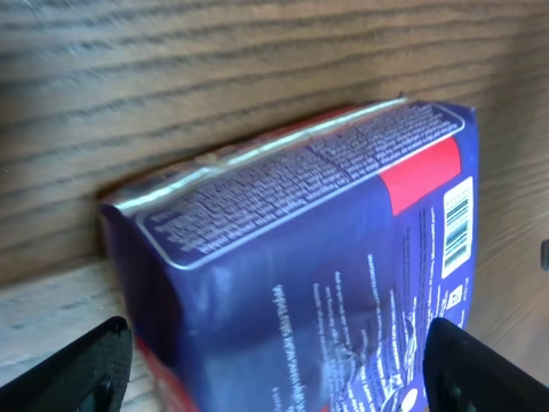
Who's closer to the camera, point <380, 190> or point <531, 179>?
That would be point <380, 190>.

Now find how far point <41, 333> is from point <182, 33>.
Close to 3.8 in.

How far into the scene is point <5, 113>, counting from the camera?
About 3.5 in.

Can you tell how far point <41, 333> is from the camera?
Maybe 4.2 in.

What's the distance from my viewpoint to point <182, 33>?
The depth is 4.3 in.

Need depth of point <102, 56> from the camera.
Roughly 3.8 in.

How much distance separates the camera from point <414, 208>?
Approximately 4.5 in.

